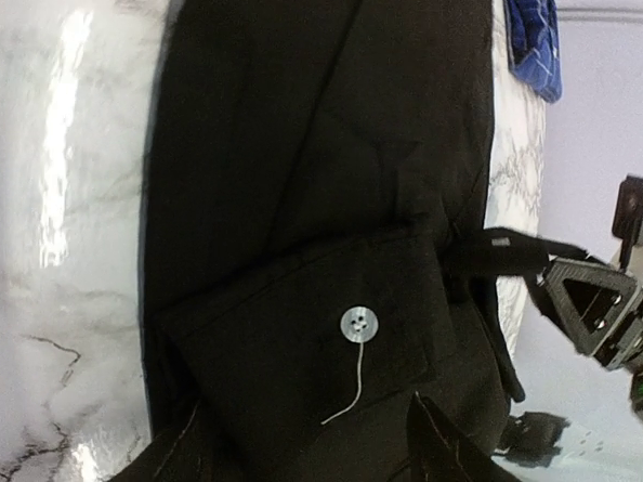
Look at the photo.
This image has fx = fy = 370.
(1) In this gripper-camera view, which is closer to the fingertips: the black cloth at [319, 156] or the blue plaid shirt at [529, 2]?
Solution: the black cloth
(2) Does a leftward translation of the gripper move it toward the white button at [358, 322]?
Solution: no
(3) Please state whether the black cloth at [319, 156] is down or up from the white button in the image frame.
Solution: up
